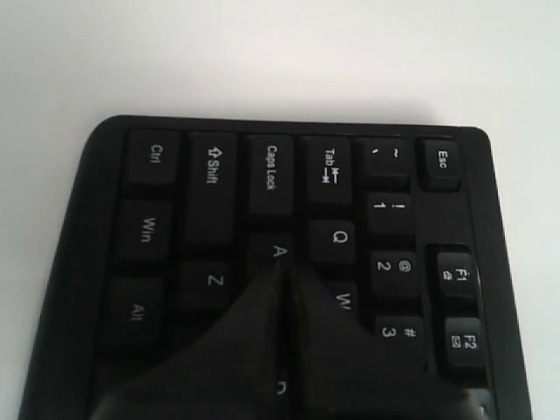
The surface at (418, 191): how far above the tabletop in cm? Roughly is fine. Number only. 2
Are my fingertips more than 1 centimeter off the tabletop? Yep
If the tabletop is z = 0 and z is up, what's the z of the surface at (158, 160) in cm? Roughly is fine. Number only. 2
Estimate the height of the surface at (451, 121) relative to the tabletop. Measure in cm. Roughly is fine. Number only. 0
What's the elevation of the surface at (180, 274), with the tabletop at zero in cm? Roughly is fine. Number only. 2
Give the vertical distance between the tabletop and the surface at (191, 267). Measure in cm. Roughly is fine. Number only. 2
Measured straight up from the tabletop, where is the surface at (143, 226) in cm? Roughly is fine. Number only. 2
